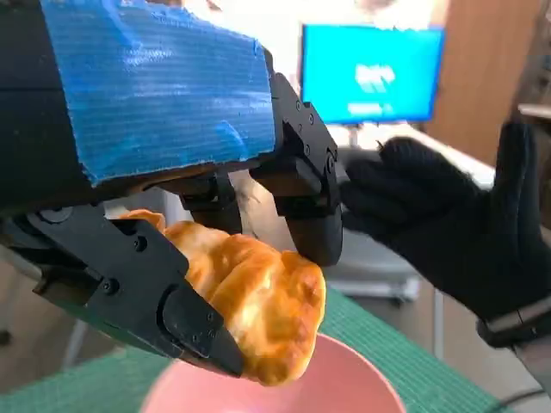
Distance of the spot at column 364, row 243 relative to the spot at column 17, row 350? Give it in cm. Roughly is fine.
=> 141 cm.
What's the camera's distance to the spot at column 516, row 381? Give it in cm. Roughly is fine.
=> 121 cm.
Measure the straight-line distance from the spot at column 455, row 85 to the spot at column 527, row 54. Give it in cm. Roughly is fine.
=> 51 cm.
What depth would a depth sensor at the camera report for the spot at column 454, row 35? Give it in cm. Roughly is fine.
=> 279 cm.
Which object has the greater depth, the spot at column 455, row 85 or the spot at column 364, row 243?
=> The spot at column 455, row 85.
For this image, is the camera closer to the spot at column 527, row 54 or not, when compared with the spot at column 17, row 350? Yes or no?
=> No.
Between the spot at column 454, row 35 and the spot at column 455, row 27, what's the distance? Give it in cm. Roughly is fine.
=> 7 cm.
